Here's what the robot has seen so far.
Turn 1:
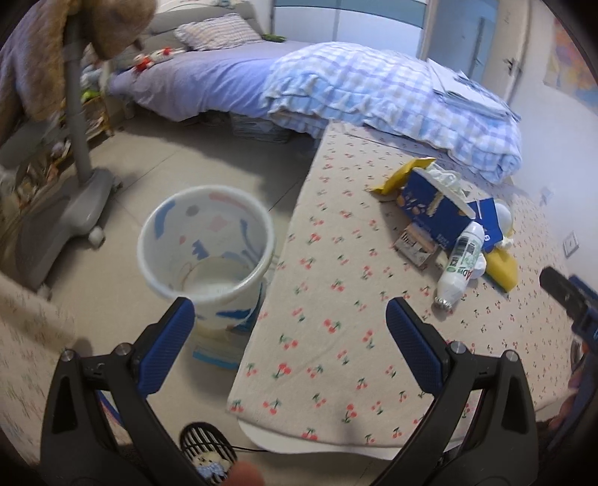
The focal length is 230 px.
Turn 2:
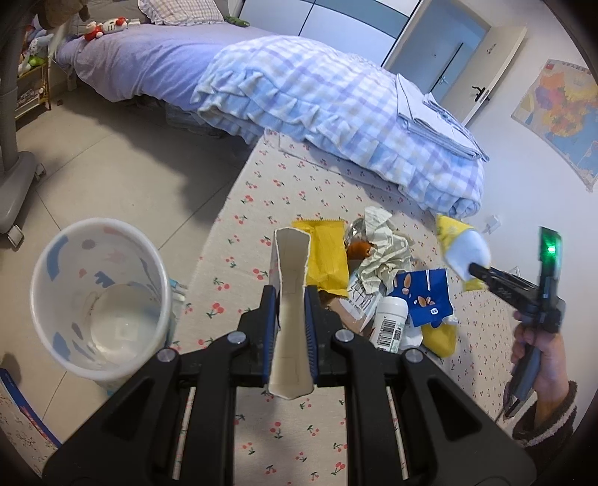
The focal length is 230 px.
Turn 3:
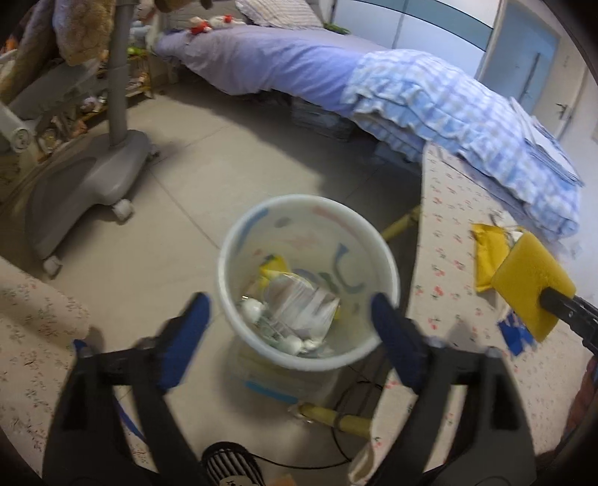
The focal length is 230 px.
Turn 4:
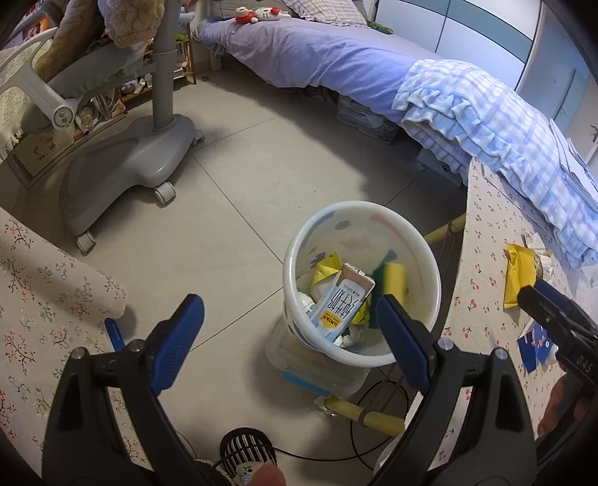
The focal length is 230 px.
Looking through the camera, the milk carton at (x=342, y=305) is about 28 cm away.
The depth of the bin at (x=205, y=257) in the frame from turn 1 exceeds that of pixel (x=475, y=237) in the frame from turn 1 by 23 cm.
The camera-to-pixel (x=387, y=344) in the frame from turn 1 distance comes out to 20 cm.
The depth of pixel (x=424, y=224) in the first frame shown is 25 cm.
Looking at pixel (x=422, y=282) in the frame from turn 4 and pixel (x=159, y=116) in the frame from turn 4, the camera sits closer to pixel (x=422, y=282) in the frame from turn 4.
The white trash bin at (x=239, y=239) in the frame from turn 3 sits 23 cm from the camera.
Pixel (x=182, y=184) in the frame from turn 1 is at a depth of 80 cm.
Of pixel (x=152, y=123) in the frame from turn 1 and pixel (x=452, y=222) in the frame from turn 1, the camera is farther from pixel (x=152, y=123) in the frame from turn 1.
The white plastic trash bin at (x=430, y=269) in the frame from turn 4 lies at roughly 24 cm from the camera.
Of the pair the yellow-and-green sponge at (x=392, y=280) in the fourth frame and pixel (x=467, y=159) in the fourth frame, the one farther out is pixel (x=467, y=159) in the fourth frame.
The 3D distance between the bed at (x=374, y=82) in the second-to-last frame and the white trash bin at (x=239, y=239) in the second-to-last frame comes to 48 cm.
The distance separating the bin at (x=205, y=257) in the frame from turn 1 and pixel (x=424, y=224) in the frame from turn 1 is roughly 40 cm.
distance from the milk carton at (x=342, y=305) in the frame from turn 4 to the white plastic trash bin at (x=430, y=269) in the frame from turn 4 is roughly 12 cm
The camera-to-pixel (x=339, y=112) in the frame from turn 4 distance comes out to 87 cm.
